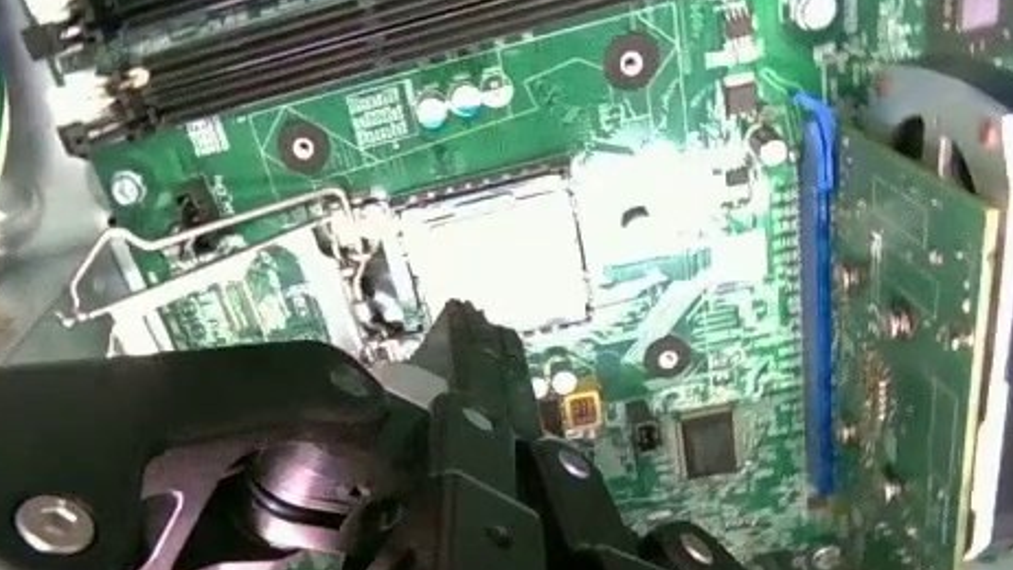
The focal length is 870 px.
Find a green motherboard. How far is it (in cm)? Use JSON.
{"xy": [588, 174], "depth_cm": 20.1}
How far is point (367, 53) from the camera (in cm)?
18.4
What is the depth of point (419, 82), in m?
0.19
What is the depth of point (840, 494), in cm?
22.6
